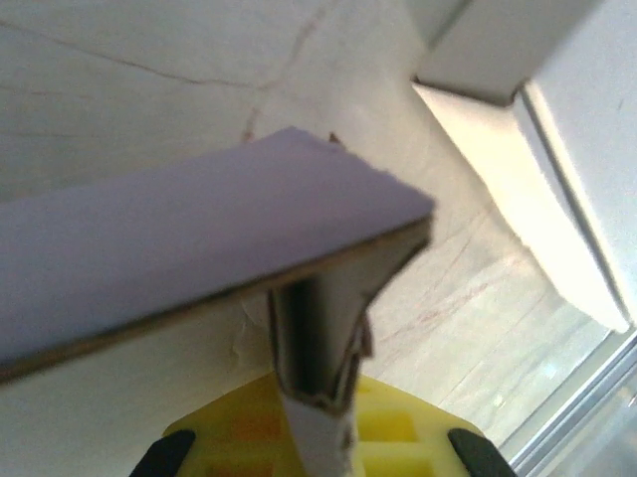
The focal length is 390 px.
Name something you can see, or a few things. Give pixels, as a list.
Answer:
- paper box [200, 228]

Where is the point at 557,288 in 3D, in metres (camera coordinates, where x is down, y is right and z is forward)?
(0.021, 0.105, 0.167)

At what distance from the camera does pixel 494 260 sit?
13.9 centimetres

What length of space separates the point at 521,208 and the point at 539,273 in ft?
0.21

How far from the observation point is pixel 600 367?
0.24m

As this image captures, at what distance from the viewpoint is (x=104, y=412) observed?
9.2 cm

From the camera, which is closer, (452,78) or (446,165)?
(452,78)

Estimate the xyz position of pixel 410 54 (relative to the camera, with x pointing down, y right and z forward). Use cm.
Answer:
(-4.2, 2.2, 8.8)

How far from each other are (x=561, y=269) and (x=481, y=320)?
3.5cm

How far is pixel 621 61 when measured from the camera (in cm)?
7.3

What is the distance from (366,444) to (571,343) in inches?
7.78

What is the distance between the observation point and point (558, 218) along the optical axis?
9.5cm

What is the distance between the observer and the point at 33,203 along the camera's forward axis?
0.218 ft

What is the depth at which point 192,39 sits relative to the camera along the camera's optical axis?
6.7 centimetres

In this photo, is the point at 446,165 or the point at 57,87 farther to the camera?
the point at 446,165

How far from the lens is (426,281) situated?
0.13 meters

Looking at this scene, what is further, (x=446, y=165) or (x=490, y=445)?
(x=446, y=165)

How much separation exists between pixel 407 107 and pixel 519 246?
0.08 metres
